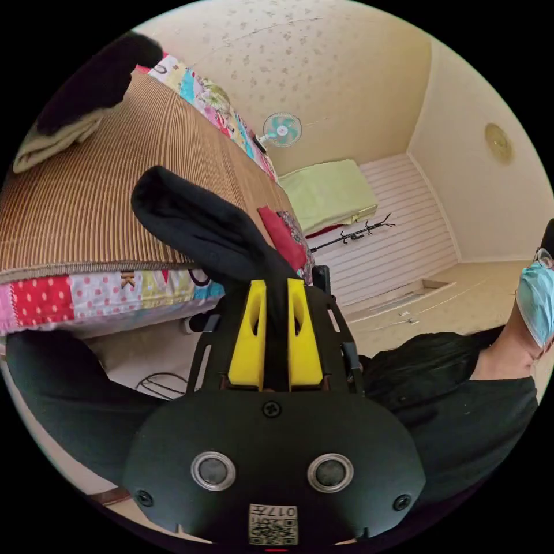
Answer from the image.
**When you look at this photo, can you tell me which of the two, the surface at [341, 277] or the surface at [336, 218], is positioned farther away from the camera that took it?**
the surface at [341, 277]

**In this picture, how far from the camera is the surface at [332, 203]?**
~2.07 m

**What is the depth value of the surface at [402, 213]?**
~2.13 m

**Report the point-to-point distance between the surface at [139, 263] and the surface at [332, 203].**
~2.37 m

